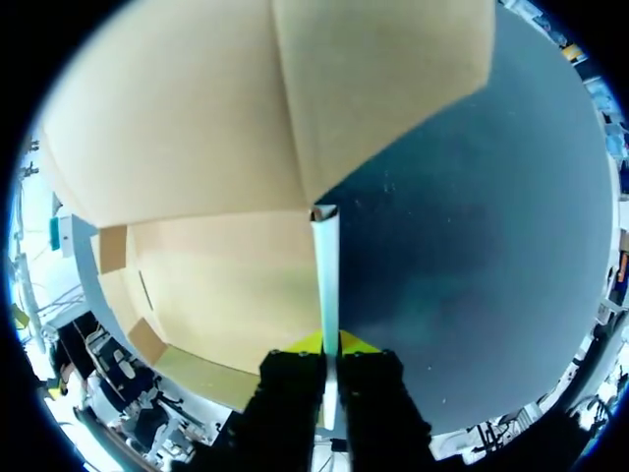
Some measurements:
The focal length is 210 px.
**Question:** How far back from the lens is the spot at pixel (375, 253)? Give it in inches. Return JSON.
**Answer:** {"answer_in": 4.9}

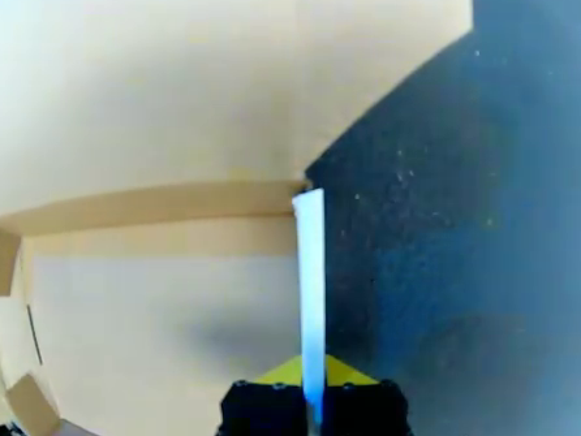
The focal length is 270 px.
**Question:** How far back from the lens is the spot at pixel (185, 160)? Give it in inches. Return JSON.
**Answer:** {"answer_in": 4.3}

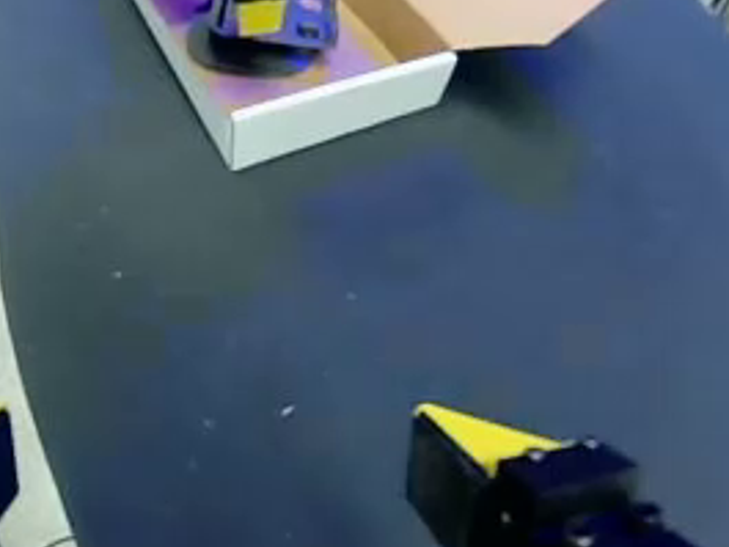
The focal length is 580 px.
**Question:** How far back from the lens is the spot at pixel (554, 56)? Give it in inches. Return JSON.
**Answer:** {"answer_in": 15.8}

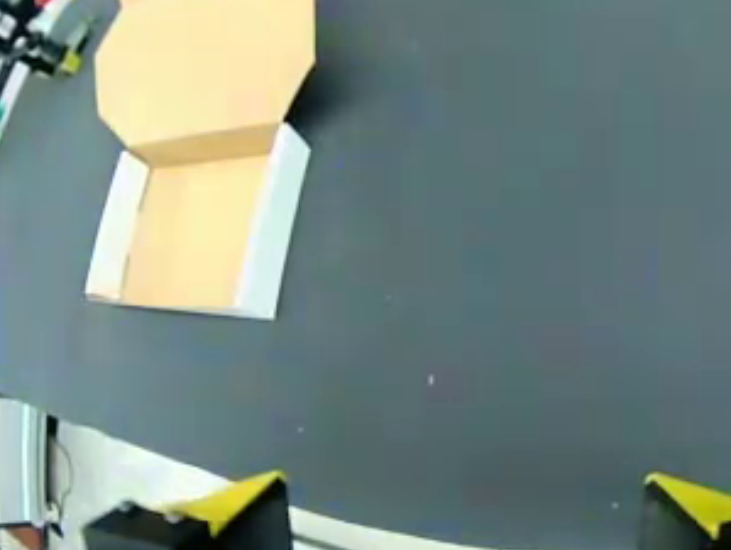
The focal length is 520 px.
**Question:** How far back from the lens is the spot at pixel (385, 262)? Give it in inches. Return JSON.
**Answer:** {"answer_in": 13.9}

